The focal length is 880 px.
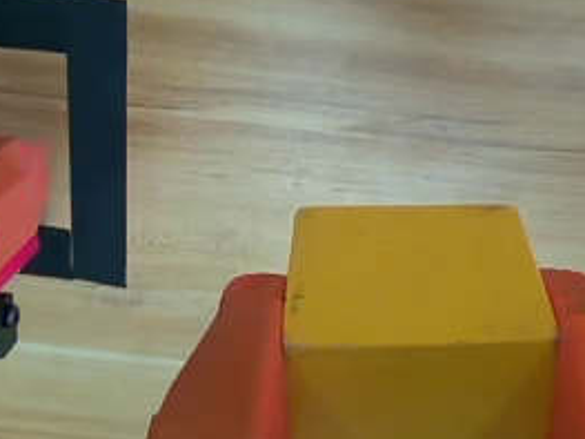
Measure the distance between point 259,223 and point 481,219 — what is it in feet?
0.554

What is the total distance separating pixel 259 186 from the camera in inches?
11.97

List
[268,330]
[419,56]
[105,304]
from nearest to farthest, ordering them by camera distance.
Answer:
1. [268,330]
2. [419,56]
3. [105,304]

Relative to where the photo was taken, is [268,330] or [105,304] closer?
[268,330]

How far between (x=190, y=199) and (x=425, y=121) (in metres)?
0.086

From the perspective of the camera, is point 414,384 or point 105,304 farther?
point 105,304

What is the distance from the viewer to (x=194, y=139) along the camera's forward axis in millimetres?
301

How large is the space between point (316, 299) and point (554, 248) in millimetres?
187

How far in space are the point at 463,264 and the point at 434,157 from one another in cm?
15.9

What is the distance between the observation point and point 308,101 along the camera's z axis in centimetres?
29.1

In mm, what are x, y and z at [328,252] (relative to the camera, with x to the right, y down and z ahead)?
(6, 5, 141)

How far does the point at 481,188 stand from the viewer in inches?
11.56

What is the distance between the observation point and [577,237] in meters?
0.295

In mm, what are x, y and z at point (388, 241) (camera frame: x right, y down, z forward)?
(16, 4, 143)

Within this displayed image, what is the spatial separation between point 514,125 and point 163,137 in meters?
0.118

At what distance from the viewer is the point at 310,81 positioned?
0.289 meters

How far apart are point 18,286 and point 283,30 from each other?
137mm

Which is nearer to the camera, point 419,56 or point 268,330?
point 268,330

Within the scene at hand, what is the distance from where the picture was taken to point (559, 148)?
285 millimetres

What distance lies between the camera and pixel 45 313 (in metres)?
0.333

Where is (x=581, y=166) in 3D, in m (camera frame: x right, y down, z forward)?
(0.097, -0.018, 0.286)

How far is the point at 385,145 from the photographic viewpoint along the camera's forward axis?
0.960 ft

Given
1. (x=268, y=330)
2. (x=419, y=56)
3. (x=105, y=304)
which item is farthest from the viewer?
(x=105, y=304)
